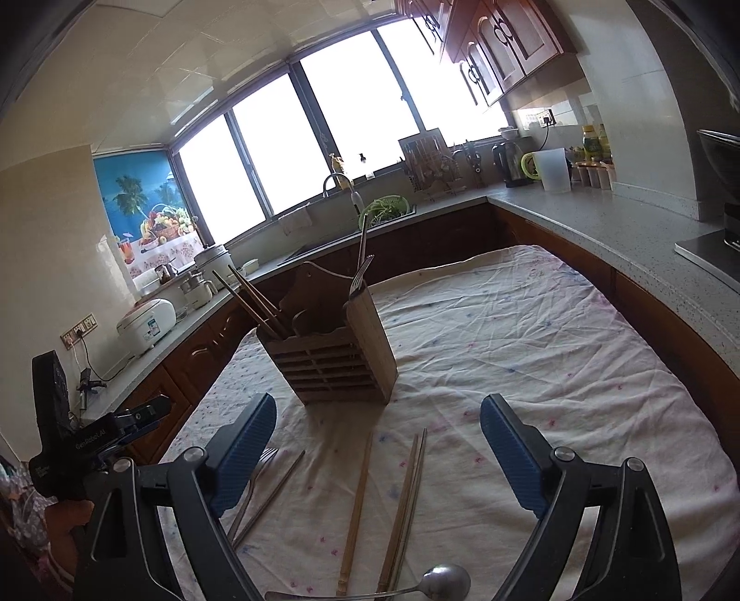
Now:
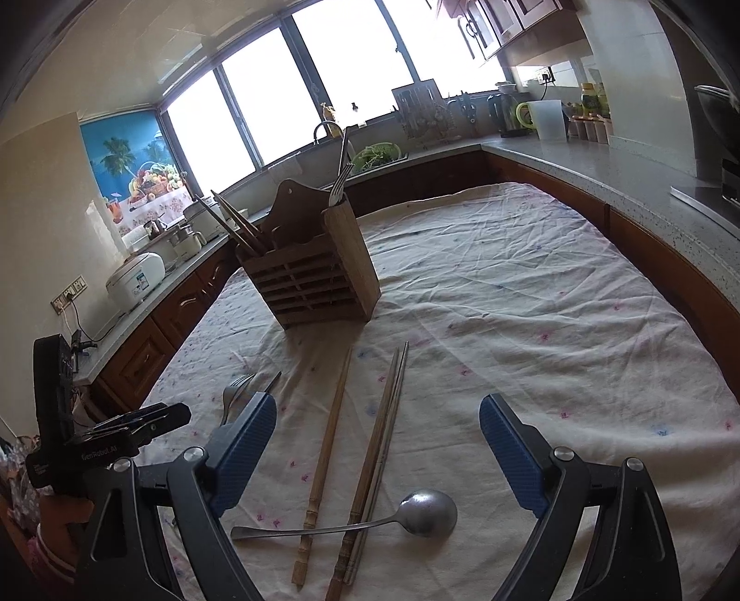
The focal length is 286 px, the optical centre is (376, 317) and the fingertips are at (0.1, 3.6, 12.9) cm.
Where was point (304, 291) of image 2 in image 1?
[325, 375]
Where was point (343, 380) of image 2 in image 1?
[366, 464]
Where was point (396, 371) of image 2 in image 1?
[416, 457]
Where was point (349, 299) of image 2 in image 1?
[369, 385]
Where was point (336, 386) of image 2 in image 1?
[359, 469]
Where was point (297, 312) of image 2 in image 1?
[317, 392]
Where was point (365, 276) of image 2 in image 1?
[384, 362]
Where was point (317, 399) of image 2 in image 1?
[342, 481]
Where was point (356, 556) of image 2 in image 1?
out of view
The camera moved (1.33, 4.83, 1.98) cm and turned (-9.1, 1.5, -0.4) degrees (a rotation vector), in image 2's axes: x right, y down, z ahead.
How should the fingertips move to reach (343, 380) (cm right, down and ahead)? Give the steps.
Same point in image 1: (366, 464)
Lens distortion: too large to triangulate
Estimated depth ≈ 27.2 cm
Right of the camera ≈ -3.2 cm
Down from the camera ≈ 6.2 cm
Offset = (right, down, depth) − fingertips = (-3.2, 6.2, 27.2) − (0.1, 3.6, 12.9) = (-3.3, 2.6, 14.3) cm
Is that point where the fingertips would close? no
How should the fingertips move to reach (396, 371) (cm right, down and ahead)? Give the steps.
Same point in image 1: (416, 457)
Lens distortion: too large to triangulate
Estimated depth ≈ 26.0 cm
Right of the camera ≈ 1.9 cm
Down from the camera ≈ 5.1 cm
Offset = (right, down, depth) − fingertips = (1.9, 5.1, 26.0) − (0.1, 3.6, 12.9) = (1.8, 1.5, 13.1) cm
Is that point where the fingertips would close? no
